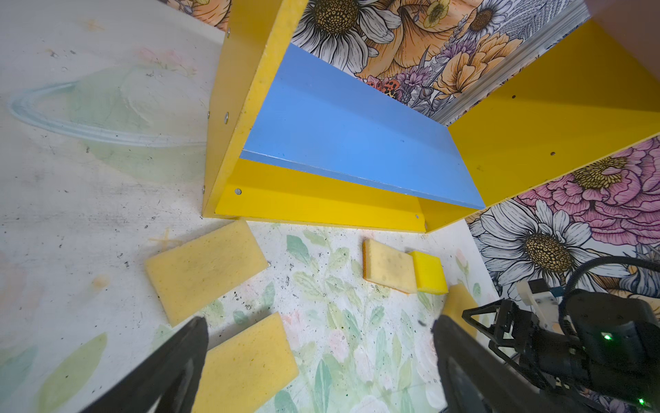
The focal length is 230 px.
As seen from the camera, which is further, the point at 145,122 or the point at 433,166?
the point at 433,166

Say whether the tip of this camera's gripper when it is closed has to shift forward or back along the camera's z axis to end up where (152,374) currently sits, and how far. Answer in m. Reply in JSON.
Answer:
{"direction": "back", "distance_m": 0.029}

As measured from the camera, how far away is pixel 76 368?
197mm

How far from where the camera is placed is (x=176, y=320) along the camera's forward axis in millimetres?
230

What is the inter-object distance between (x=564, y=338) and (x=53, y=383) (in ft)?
1.91

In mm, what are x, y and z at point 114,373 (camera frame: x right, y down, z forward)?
(-185, 146, 207)

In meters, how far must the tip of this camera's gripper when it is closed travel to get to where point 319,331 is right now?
0.26

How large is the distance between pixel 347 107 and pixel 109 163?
30.6cm

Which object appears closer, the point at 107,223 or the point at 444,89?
the point at 107,223

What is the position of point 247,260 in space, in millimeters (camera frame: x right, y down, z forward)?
(-94, 72, 291)

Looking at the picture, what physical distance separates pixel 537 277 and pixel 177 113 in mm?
930

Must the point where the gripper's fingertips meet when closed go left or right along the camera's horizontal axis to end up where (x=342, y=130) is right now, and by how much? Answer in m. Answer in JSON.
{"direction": "right", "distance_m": 0.028}

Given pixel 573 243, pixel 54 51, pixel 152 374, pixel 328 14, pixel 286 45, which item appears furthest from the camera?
pixel 573 243

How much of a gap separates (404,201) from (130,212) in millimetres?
515

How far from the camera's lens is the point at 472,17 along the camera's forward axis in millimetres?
596

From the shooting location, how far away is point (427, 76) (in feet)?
2.39

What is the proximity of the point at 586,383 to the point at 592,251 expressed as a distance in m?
0.43

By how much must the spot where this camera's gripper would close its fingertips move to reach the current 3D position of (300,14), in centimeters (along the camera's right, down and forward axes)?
(-1.0, -14.3, 3.0)

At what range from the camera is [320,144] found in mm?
269

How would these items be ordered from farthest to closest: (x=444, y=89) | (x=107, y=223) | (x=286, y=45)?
1. (x=444, y=89)
2. (x=107, y=223)
3. (x=286, y=45)

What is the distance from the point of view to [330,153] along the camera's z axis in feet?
0.89

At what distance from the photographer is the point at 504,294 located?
70.3cm

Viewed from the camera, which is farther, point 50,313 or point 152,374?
point 50,313

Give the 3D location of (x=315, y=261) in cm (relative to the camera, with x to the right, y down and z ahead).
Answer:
(-1.0, 9.3, 36.7)

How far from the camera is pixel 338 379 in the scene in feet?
1.01

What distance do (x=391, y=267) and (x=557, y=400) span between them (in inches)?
11.47

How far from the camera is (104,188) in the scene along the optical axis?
0.26m
